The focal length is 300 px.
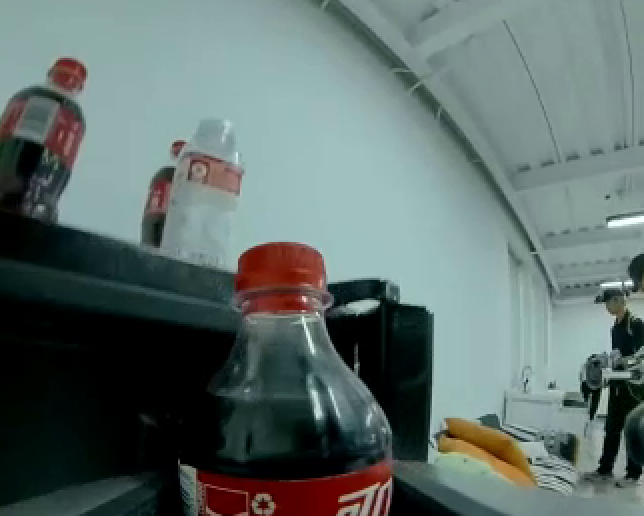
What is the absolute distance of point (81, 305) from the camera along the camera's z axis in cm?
9.4

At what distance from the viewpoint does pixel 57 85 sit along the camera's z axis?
161 millimetres

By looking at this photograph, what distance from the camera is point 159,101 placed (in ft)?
2.407

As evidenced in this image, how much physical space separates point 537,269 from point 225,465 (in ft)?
17.774

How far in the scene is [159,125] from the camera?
2.367ft

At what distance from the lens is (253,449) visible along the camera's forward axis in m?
0.054

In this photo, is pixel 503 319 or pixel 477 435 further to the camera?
pixel 503 319

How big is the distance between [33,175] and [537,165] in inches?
138.39

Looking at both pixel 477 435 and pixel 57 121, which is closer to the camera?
pixel 57 121

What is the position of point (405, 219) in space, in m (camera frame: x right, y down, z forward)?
(0.410, -0.197, 1.514)

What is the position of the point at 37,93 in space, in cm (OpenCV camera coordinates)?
(-17.6, -11.9, 13.9)

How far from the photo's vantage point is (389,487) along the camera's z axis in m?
0.063

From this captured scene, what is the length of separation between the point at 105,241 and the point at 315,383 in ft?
0.335

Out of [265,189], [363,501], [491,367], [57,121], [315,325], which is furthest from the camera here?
[491,367]

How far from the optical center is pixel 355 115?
1.385 meters

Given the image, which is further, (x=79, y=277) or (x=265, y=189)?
(x=265, y=189)

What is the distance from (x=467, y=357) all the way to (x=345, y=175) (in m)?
1.448

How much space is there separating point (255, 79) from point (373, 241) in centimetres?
76.1

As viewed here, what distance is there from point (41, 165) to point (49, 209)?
0.091 feet

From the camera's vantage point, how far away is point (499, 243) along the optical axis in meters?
2.813

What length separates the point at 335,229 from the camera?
3.694 ft

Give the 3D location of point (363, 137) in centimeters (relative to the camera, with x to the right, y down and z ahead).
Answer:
(19.2, -55.5, 138.8)

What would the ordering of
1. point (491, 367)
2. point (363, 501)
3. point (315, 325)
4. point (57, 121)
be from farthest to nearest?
point (491, 367) → point (57, 121) → point (315, 325) → point (363, 501)
